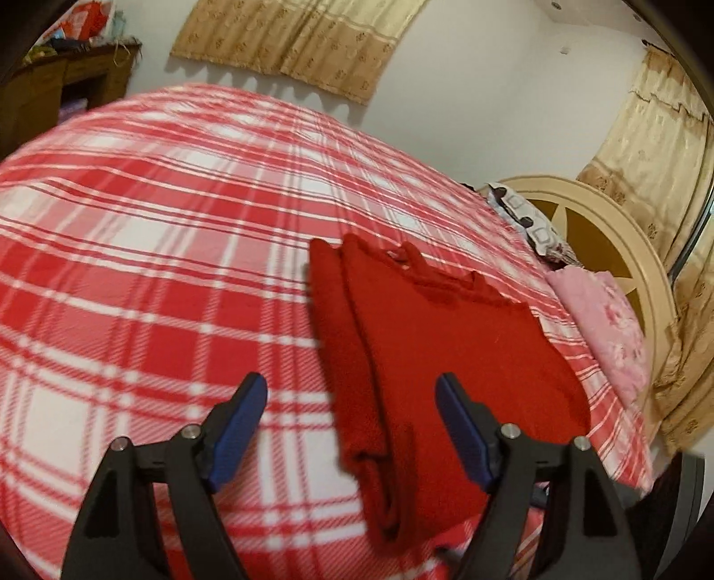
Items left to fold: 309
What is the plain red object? It is a piece of folded cloth, possibly a garment.
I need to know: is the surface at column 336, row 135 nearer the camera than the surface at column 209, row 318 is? no
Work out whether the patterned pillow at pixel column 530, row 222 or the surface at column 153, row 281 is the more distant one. the patterned pillow at pixel column 530, row 222
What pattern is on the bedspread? It has a red and white plaid pattern.
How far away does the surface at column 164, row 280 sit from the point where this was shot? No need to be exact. around 0.15m
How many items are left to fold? There are 309 items left to fold.
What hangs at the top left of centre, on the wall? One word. Curtain
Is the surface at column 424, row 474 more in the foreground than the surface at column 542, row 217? yes
